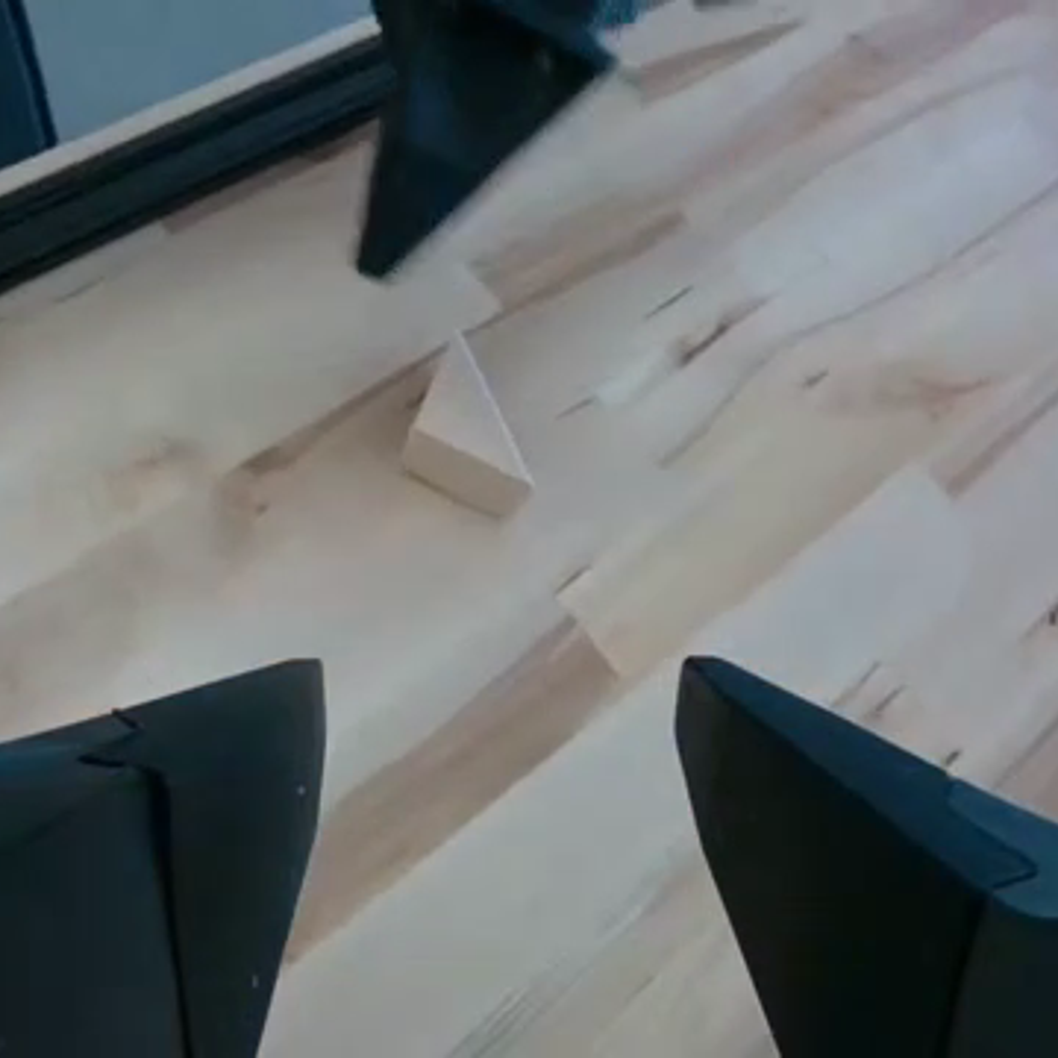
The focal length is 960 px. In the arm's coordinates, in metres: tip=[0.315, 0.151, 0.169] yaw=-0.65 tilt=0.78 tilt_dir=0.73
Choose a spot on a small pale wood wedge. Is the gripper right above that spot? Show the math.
Small pale wood wedge: at (468, 436)
Spot straight below the gripper: (336, 856)
Error right in the picture: about 0.034 m
Error up in the picture: about 0.121 m
Picture right, in the arm's axes = (cos(yaw), sin(yaw)) = (cos(-0.65), sin(-0.65)) = (0.796, -0.605)
Picture up, in the arm's axes = (-sin(yaw), cos(yaw)) = (0.605, 0.796)
Move = error right * picture right + error up * picture up = 0.034 * (0.796, -0.605) + 0.121 * (0.605, 0.796) = (0.100, 0.076) m
Target = tip + move = (0.315, 0.151) + (0.100, 0.076) = (0.415, 0.227) m
Length of the move = sqrt(0.100^2 + 0.076^2) = 0.126 m
Lined up (within 0.02 m)? 0.126 >= 0.02, so no
